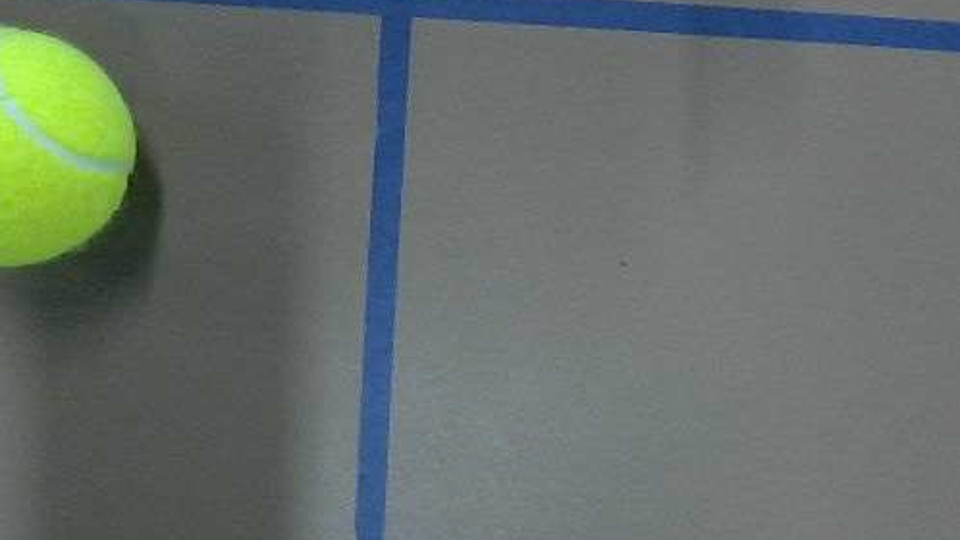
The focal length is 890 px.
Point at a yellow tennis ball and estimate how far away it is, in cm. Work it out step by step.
Pixel: (14, 137)
Endpoints: (13, 29), (13, 265)
Size in the image = 265 - 29 = 236 px
Actual size ≈ 6.6 cm
Distance = focal length × actual size / size in the image = 890 × 6.6 / 236 = 24.9 cm
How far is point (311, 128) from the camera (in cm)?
29.8
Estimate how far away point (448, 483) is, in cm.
31.0
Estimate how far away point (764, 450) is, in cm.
31.5
